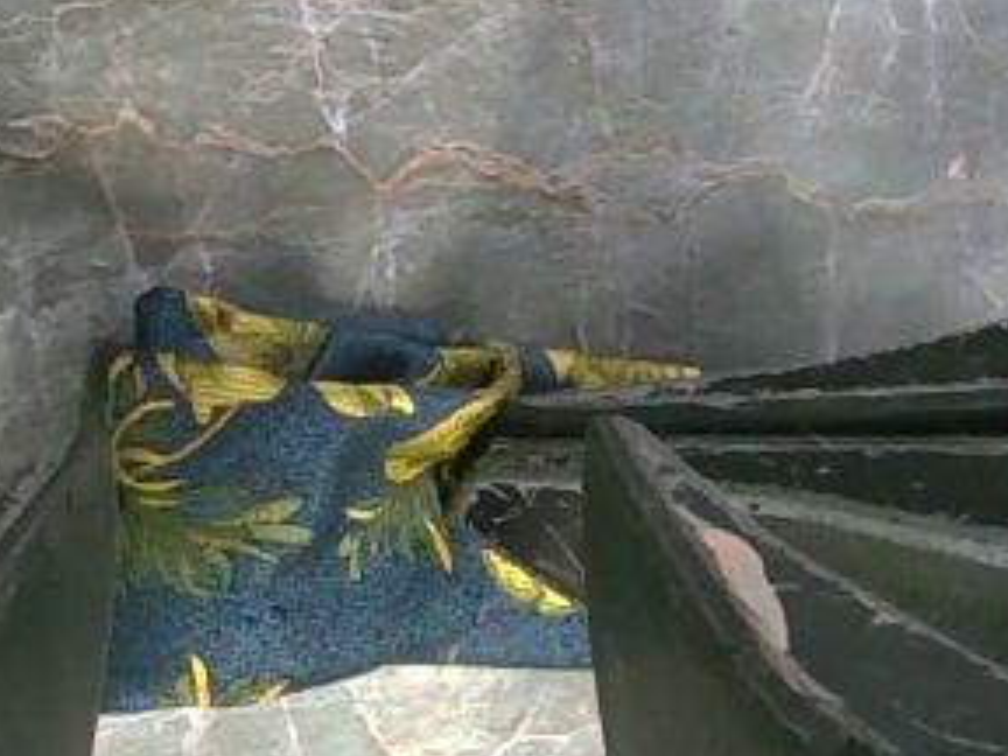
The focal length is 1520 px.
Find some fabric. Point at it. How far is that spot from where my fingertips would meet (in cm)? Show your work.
Where the fingertips would meet: pixel (343, 457), depth ≈ 14.9 cm
Fabric: pixel (292, 428), depth ≈ 16.2 cm
Ahead = object depth - fingertip depth = 16.2 - 14.9 = 1.3 cm
Right of the fingertips ≈ -0.6 cm
Down from the fingertips ≈ -0.1 cm
Distance = √(ahead² + right² + down²) = √(1.3² + (-0.6)² + (-0.1)²) = 1.4 cm
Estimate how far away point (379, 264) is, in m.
0.187
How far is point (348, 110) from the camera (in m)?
0.180
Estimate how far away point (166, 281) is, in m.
0.174
